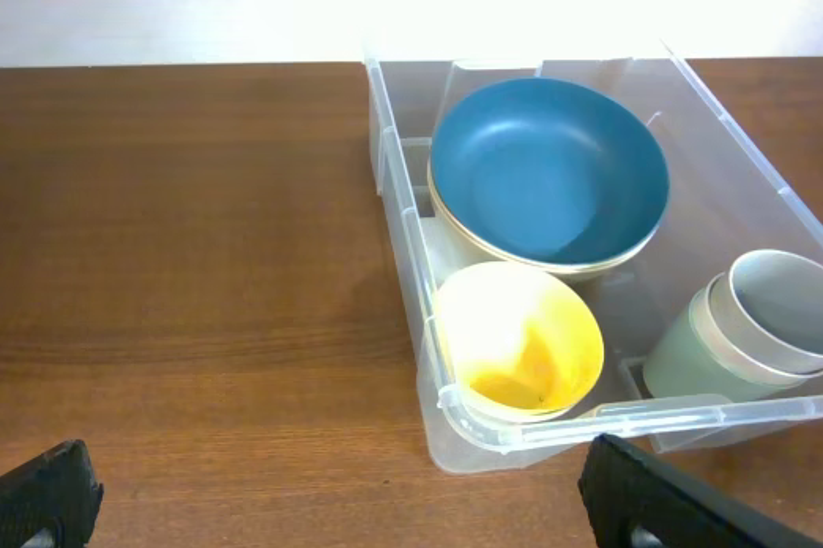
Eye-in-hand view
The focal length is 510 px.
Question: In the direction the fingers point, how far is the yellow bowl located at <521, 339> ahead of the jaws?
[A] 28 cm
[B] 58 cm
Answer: A

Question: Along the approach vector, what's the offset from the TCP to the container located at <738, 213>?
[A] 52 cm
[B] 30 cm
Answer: B

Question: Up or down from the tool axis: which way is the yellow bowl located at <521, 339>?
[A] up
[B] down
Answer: B

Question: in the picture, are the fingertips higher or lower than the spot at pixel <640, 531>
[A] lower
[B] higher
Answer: B

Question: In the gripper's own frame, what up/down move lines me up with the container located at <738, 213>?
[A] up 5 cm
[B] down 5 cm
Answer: B

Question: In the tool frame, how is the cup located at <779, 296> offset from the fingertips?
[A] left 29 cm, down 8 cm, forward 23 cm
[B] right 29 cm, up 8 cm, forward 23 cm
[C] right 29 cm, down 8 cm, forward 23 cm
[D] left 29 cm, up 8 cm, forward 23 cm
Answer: C

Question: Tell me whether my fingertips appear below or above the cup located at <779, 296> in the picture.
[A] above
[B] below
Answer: B

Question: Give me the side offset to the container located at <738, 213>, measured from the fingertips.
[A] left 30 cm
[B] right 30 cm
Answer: B

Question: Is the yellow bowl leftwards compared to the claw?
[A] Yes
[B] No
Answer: B

